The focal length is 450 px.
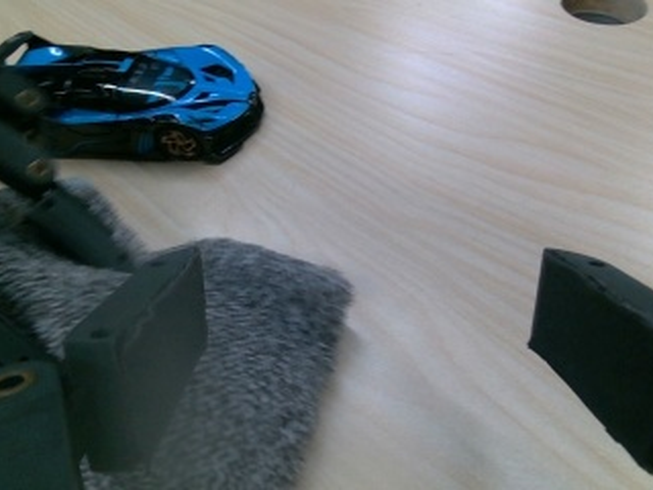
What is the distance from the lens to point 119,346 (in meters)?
0.063

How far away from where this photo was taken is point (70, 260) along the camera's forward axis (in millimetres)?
146

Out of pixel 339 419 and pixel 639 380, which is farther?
pixel 339 419

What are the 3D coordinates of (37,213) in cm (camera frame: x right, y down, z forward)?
(-9.0, -1.0, 13.8)

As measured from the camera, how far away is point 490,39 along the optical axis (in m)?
0.265

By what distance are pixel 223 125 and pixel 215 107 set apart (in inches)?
0.47

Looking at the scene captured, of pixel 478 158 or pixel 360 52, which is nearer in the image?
pixel 478 158

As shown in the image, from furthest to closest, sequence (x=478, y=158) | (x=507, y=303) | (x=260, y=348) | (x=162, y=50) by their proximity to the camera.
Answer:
(x=162, y=50) > (x=478, y=158) > (x=507, y=303) > (x=260, y=348)

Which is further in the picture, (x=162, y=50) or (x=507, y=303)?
(x=162, y=50)

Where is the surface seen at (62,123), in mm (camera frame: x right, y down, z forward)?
(-129, -60, 217)

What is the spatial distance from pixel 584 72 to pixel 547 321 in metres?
0.208

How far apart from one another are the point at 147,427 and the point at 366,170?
0.161m

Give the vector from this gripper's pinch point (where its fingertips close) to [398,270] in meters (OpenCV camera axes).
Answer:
(0.019, 0.004, 0.065)

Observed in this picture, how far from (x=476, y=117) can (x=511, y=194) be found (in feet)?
0.173

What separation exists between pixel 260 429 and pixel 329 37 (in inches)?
9.28

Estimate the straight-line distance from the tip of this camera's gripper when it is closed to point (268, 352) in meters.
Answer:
0.049

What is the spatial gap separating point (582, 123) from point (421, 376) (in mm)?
157

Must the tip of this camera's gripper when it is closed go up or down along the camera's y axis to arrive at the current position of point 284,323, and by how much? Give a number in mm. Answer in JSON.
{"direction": "down", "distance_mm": 20}

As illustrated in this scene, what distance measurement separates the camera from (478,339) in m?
0.158

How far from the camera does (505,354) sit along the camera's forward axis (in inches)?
6.05

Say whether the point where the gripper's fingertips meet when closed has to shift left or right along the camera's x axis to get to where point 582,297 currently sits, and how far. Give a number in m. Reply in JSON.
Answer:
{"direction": "right", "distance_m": 0.038}

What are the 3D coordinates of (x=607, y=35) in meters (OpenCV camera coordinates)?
(0.166, -0.124, 0.259)

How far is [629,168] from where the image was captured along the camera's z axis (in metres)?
0.199

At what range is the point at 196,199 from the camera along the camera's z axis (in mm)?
209

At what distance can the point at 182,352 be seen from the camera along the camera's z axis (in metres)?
0.085

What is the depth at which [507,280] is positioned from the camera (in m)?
0.170

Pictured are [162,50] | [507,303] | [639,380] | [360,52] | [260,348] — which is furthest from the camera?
[360,52]
